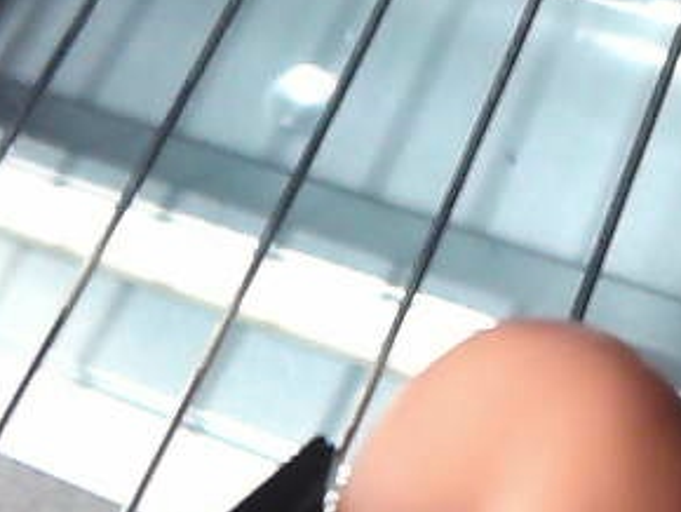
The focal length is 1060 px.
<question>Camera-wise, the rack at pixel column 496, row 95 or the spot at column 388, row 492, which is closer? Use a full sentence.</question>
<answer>Of the spot at column 388, row 492 and the rack at pixel column 496, row 95, the one nearer the lens is the spot at column 388, row 492.</answer>
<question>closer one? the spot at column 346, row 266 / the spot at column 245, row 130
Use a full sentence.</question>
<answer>Between the spot at column 346, row 266 and the spot at column 245, row 130, the lens is nearest to the spot at column 346, row 266.</answer>
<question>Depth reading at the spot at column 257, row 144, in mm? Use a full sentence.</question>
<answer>From the lens, the spot at column 257, row 144 is about 226 mm away.</answer>
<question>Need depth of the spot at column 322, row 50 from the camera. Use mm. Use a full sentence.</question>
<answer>Relative to the camera, the spot at column 322, row 50 sits at a depth of 233 mm.</answer>
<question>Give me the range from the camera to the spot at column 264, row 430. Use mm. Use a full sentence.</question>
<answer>The distance from the camera to the spot at column 264, row 430 comes out to 191 mm.</answer>
